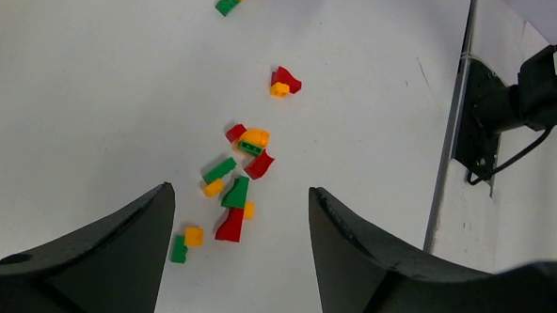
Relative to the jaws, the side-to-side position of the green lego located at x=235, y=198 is 14 millimetres to the left.
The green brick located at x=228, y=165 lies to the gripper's left.
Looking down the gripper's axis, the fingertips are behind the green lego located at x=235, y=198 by 108 millimetres.
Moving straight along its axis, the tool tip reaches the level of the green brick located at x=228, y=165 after 135 millimetres.
